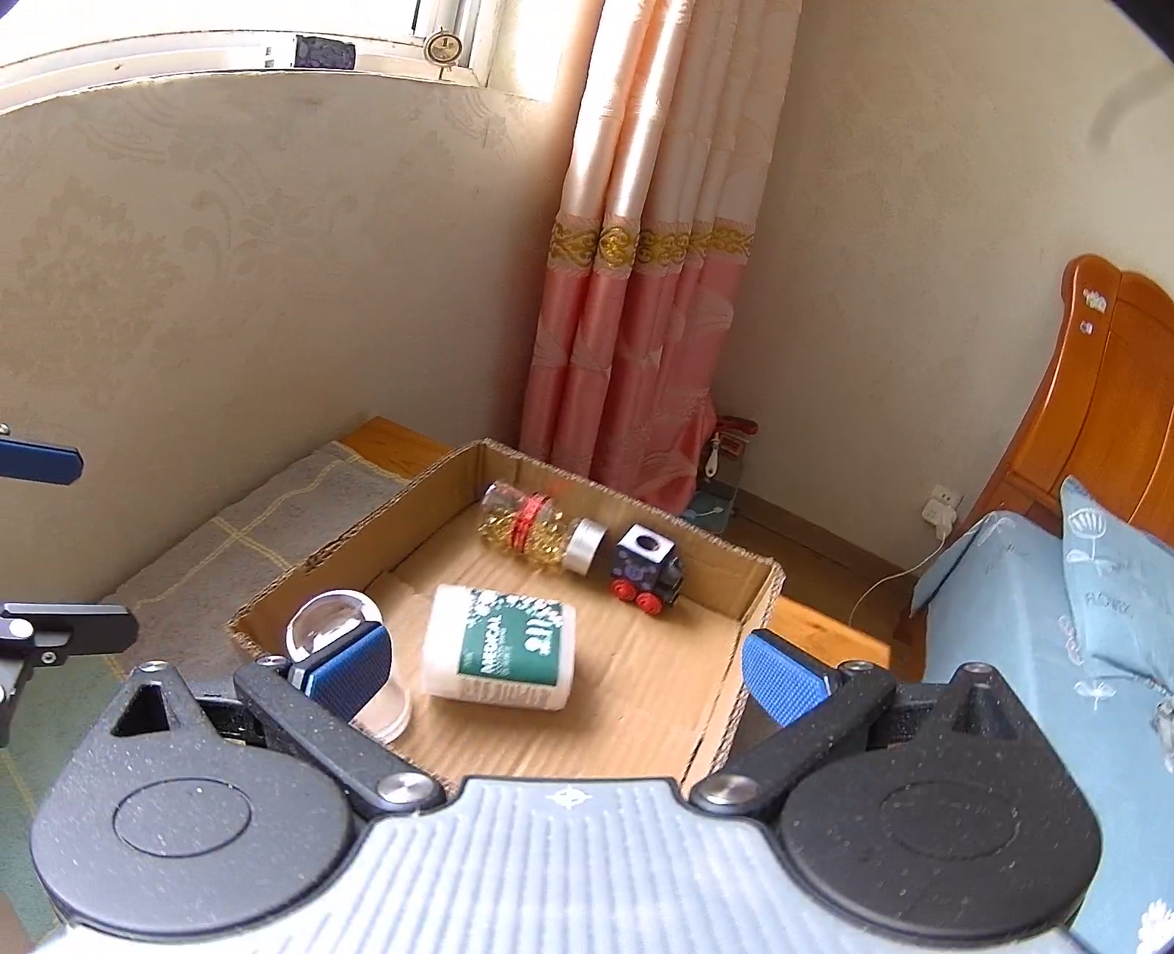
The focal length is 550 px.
Question: the green label located at (511, 634), width
Answer: 53mm

Question: The green label located at (511, 634) is how far from the camera?
Answer: 296mm

